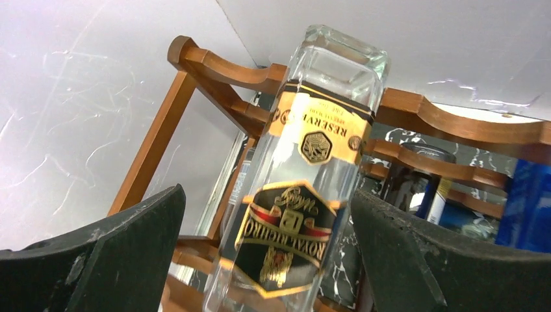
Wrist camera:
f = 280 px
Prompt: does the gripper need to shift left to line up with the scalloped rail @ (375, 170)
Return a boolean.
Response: False

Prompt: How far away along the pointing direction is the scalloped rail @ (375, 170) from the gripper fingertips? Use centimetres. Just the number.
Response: 16.3

